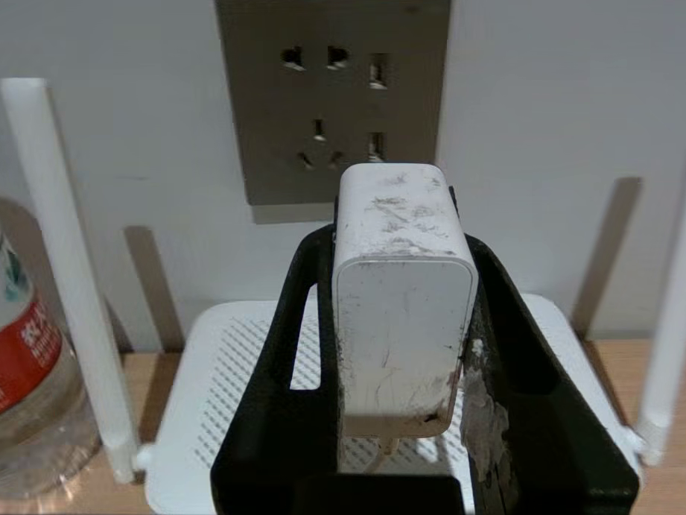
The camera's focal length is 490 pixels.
[request] Does the surface at (x=48, y=276) or the scuffed white cube located at (x=404, y=305) sit farther from the camera?
(A) the surface at (x=48, y=276)
(B) the scuffed white cube located at (x=404, y=305)
[reply] A
[request] Does the router located at (x=225, y=364) or the socket located at (x=261, y=104) sit farther from the camera?
(A) the router
(B) the socket
[reply] A
[request] Does the surface at (x=542, y=253) or the surface at (x=177, y=111) sit farther from the camera?
(A) the surface at (x=177, y=111)
(B) the surface at (x=542, y=253)
[reply] B
[request] Does the surface at (x=167, y=329) or the surface at (x=83, y=443) sit farther from the camera?
(A) the surface at (x=83, y=443)
(B) the surface at (x=167, y=329)
[reply] B
[request] Does the surface at (x=257, y=226) or the surface at (x=407, y=257) sit farther from the camera?
(A) the surface at (x=257, y=226)
(B) the surface at (x=407, y=257)
[reply] A
[request] For the log: distance between the router located at (x=225, y=364) and the socket located at (x=261, y=104)?
(A) 9 centimetres
(B) 5 centimetres
(C) 13 centimetres
(D) 7 centimetres
[reply] C
